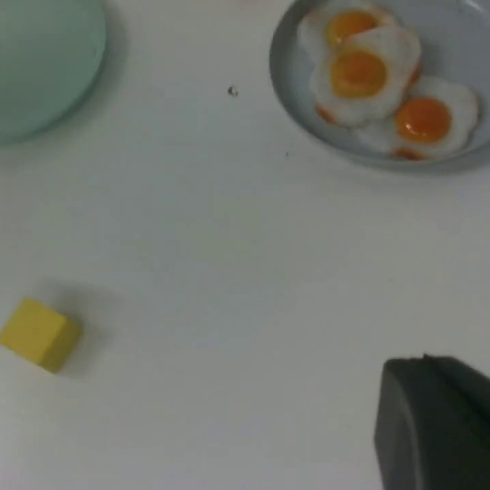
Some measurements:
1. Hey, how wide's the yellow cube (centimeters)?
Something like 4.5 centimeters.
